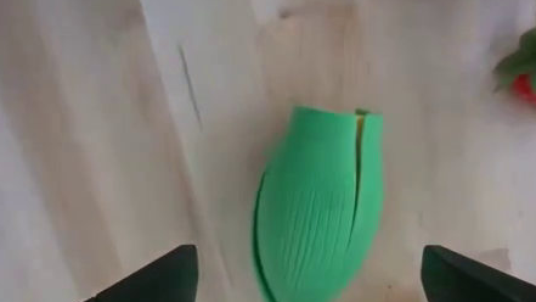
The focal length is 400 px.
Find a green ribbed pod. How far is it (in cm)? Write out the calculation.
Location: (317, 229)
Edge pixels: (254, 208), (377, 224)
Size in the image = √((377 − 254)² + (224 − 208)²) = 124 px
Actual size ≈ 4.7 cm
Depth = focal length × actual size ÷ size in the image = 400 × 4.7 ÷ 124 = 15.2 cm
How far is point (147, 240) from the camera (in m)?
0.188
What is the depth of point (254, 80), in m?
0.173
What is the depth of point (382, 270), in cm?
18.5
